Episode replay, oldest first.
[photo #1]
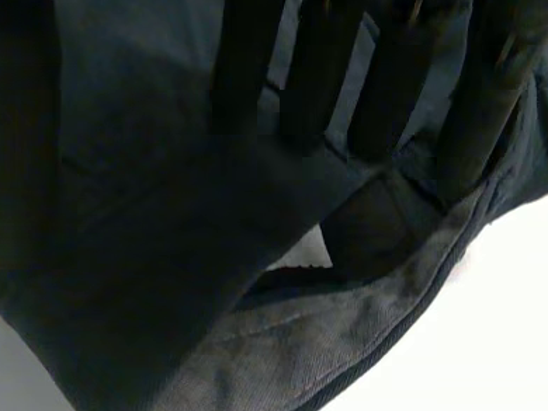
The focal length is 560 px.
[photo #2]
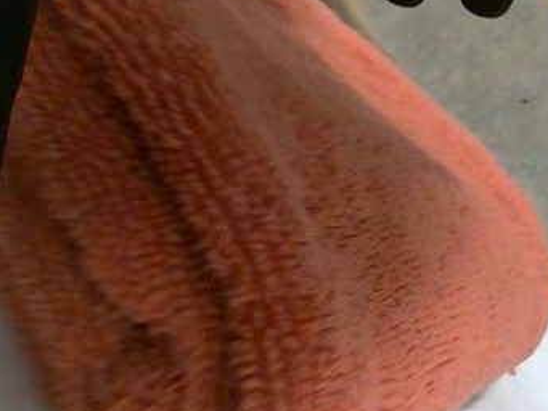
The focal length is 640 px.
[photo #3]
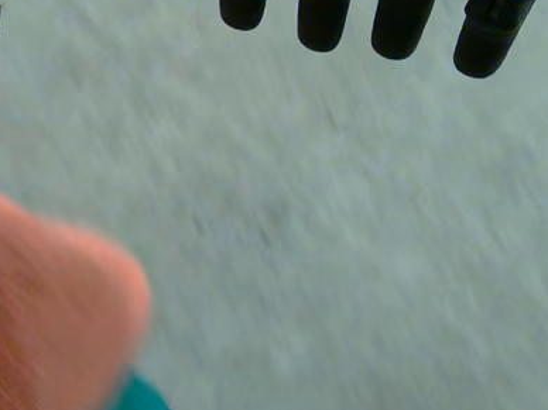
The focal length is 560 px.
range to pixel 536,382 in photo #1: 31.9cm
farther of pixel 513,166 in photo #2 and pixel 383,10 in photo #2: pixel 383,10 in photo #2
